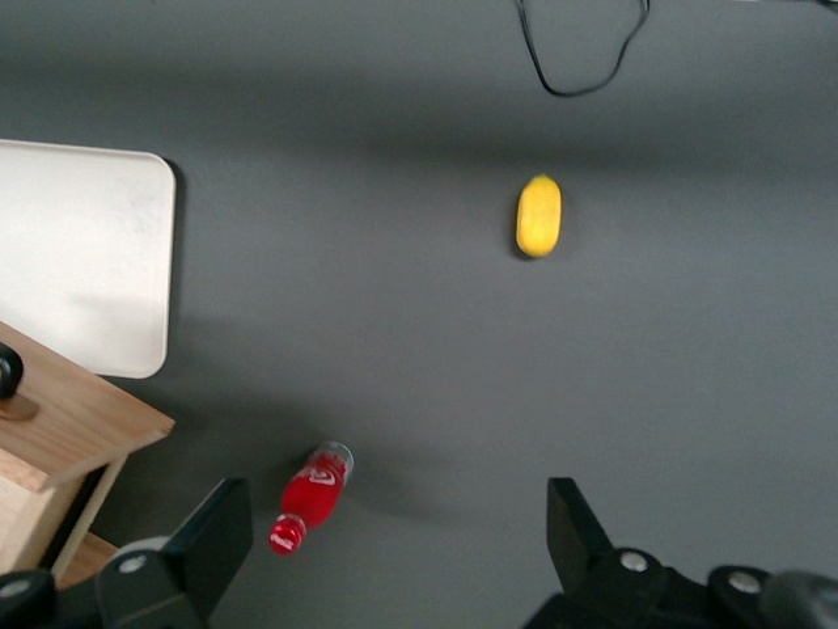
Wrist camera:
Can you estimate how wide the yellow lemon near [538, 216] actually is?
1: 5.1 centimetres 2: 7.1 centimetres
Answer: 1
Figure out the length of the yellow lemon near [538, 216].
1: 9.2 centimetres 2: 18.9 centimetres 3: 4.5 centimetres
Answer: 1
Who's farther from the camera here, the red bottle near [312, 498] or the cream tray near [79, 262]?
1: the red bottle 2: the cream tray
Answer: 2
